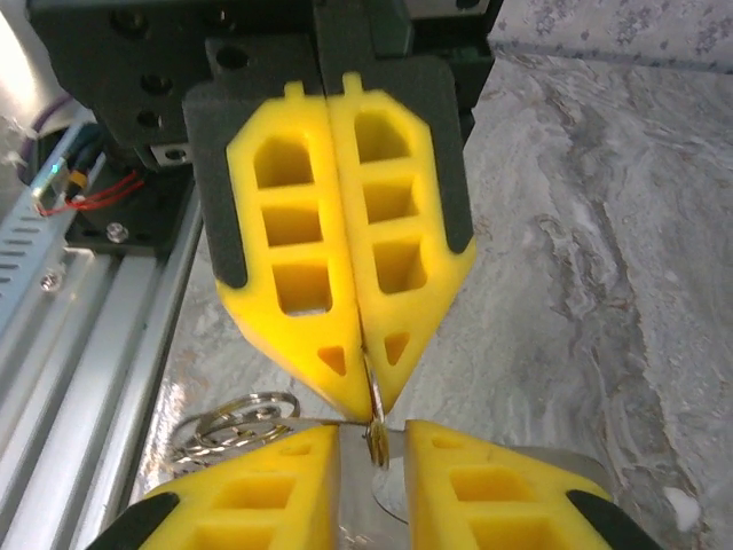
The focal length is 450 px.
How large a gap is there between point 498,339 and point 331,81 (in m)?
0.245

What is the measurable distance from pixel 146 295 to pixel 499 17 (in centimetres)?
55.5

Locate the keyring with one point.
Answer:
(235, 418)

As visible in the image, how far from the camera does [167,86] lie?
0.100 meters

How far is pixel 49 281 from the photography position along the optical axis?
0.282m

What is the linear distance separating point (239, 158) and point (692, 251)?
16.33 inches

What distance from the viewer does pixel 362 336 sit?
86 millimetres

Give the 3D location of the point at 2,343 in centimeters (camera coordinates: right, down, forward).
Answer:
(-21.3, 3.9, 25.8)

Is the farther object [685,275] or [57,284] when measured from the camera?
[685,275]

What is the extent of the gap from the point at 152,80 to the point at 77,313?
0.232m

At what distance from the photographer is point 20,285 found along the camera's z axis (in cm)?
28.3

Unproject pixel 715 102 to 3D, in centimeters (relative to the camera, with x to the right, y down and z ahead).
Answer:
(42.5, -21.2, 54.3)

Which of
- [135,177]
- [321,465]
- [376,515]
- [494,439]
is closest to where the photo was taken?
[321,465]

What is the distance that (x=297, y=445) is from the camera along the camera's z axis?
0.081 m

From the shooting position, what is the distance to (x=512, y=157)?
42.6 cm

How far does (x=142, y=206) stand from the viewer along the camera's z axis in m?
0.326

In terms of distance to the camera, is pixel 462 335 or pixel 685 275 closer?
pixel 462 335

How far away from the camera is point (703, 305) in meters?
0.337
